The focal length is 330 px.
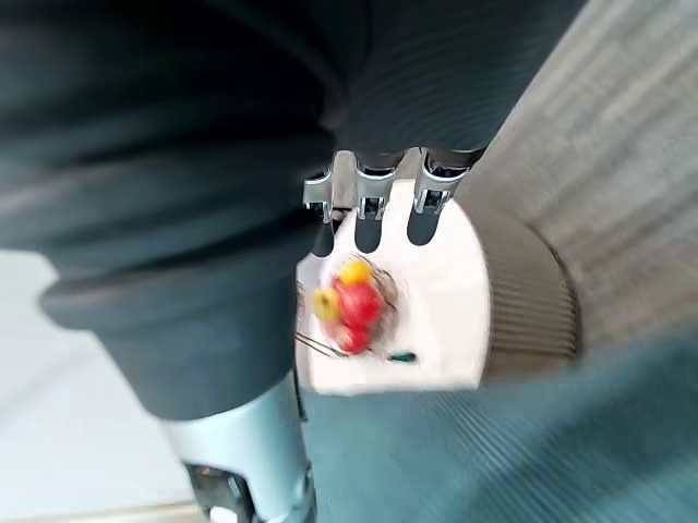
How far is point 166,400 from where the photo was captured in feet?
0.22

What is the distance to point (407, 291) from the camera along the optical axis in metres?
0.56

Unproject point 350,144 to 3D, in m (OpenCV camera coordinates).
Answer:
(0.003, -0.033, 0.083)

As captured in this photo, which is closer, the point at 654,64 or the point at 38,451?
the point at 654,64

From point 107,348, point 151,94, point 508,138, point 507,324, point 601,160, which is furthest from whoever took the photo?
point 508,138

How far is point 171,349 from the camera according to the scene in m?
0.06

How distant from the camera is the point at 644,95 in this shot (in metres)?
0.53

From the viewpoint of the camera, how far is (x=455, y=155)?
0.370 feet

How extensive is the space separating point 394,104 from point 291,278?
0.143 feet

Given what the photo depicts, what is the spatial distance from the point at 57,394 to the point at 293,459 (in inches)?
36.01

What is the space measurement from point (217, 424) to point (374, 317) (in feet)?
1.77

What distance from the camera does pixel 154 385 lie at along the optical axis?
6.6cm

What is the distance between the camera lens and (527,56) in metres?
0.07

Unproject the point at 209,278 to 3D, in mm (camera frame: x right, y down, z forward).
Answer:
(-22, 0, 56)

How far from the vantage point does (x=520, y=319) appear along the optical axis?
1.640ft

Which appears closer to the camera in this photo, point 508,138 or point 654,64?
point 654,64

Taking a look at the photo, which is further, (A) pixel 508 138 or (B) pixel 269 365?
(A) pixel 508 138

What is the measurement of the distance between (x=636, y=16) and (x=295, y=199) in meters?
0.82

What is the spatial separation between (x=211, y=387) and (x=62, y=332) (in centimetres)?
98.0

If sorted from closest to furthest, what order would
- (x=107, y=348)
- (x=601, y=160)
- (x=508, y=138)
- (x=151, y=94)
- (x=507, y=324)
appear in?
(x=151, y=94), (x=107, y=348), (x=507, y=324), (x=601, y=160), (x=508, y=138)

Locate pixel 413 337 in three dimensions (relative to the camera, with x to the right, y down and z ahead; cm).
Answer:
(11.7, 9.9, 52.7)

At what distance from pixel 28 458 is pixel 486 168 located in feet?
3.82

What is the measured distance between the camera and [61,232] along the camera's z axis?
0.153 feet
